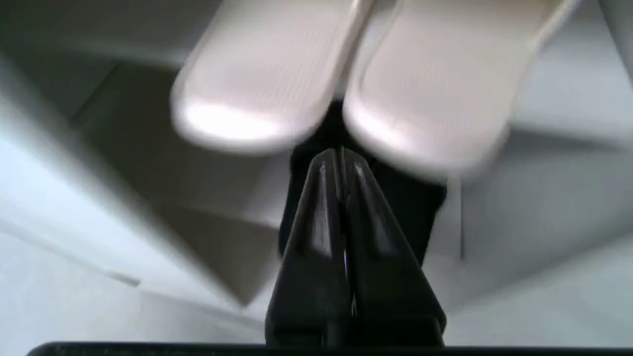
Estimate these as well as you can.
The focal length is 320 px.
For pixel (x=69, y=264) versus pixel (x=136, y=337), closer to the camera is pixel (x=136, y=337).
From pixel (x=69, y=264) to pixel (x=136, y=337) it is 24 centimetres.
